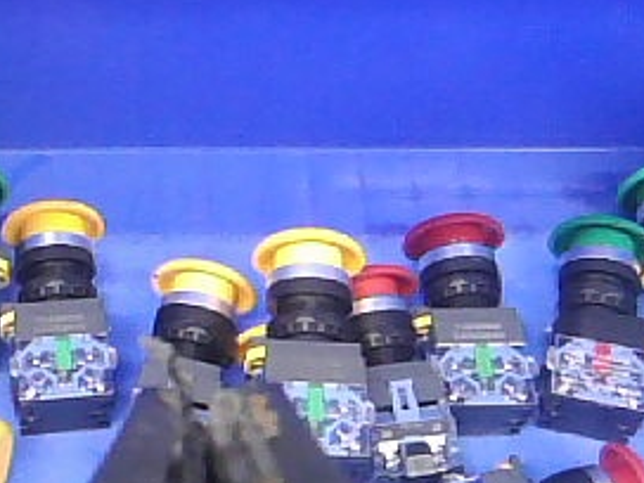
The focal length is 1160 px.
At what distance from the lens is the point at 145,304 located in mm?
440

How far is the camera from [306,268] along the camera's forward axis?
387 millimetres

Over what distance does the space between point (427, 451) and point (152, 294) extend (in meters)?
0.122

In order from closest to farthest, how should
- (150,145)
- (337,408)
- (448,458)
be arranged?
(337,408) < (448,458) < (150,145)

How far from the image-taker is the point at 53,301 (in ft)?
1.321

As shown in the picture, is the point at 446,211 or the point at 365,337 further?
the point at 446,211

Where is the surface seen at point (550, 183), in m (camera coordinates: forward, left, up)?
(0.497, -0.095, 0.024)

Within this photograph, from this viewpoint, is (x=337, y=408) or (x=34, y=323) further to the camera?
(x=34, y=323)

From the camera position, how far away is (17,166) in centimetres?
46.4

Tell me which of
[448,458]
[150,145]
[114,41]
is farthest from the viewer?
[150,145]

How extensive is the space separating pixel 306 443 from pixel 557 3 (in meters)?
0.356

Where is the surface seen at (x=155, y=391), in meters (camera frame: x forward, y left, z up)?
(0.121, 0.017, -0.016)

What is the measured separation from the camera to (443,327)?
1.377 feet

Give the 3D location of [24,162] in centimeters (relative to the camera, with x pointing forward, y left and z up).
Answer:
(46.6, 12.2, 3.2)

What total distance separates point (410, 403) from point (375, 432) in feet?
0.053

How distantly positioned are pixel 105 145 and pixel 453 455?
0.189 metres

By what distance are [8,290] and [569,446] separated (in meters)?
0.209

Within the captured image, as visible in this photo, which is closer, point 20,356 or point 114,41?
point 20,356

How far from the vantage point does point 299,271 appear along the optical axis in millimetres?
387

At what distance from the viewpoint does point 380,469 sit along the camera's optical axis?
15.15 inches

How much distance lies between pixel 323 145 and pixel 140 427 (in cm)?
38.0

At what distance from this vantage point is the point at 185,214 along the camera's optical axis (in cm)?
46.5

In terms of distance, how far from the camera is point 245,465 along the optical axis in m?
0.102
